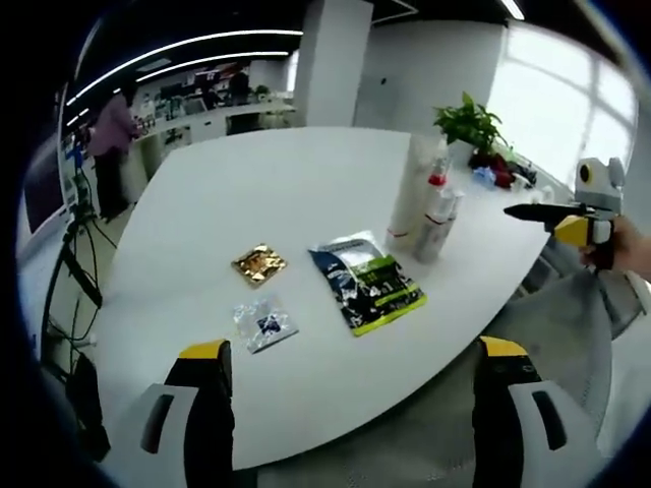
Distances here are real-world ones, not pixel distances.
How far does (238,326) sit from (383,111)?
337.6 centimetres

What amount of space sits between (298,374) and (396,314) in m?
0.138

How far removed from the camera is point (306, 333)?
22.7 cm

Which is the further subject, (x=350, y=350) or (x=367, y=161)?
(x=367, y=161)

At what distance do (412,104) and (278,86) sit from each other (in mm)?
3669

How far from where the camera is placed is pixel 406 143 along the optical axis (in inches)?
40.57

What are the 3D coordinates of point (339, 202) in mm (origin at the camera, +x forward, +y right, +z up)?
(441, -14, 99)

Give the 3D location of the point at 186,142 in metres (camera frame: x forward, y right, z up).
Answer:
(2.518, -2.661, 1.801)

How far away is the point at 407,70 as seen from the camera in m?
2.088

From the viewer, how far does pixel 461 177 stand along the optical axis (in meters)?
0.757

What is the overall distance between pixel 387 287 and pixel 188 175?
63.2 cm

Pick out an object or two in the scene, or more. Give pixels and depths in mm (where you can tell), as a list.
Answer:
- table (254,183): 472 mm
- green pouch (368,282): 290 mm
- clear packet (263,323)
- gold packet (257,263): 291 mm

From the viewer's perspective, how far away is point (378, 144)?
2.910ft

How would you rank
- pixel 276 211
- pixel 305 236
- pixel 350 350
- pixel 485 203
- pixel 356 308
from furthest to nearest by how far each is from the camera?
pixel 485 203 → pixel 276 211 → pixel 305 236 → pixel 356 308 → pixel 350 350

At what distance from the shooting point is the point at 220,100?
2794mm

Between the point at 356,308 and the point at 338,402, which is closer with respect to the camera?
the point at 338,402

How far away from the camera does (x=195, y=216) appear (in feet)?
1.163

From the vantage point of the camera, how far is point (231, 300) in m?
0.241
